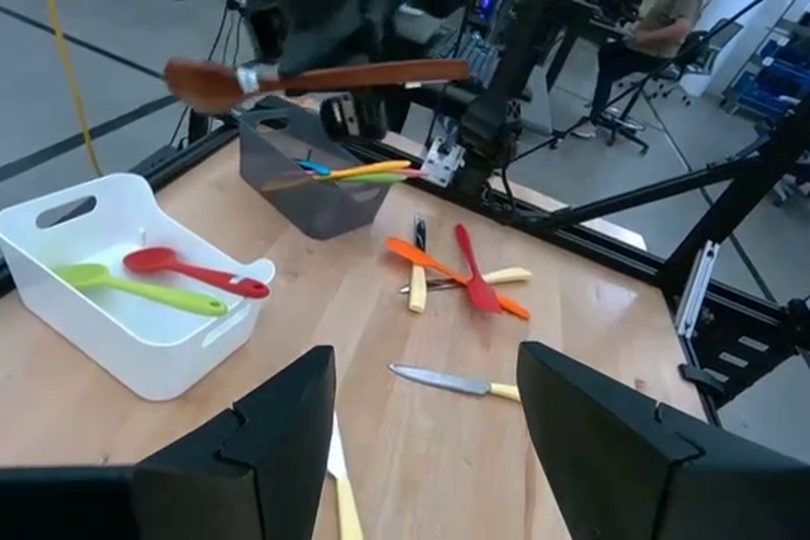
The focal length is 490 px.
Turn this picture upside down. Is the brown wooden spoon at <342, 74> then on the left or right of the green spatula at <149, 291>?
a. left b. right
a.
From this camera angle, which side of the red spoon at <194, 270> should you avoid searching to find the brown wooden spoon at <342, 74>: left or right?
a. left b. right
a.
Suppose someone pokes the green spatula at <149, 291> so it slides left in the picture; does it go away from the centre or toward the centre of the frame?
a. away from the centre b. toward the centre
a.
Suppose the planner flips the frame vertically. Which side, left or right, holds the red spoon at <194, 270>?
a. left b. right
a.
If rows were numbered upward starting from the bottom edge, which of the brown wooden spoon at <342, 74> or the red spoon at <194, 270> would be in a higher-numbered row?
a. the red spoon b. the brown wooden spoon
b.
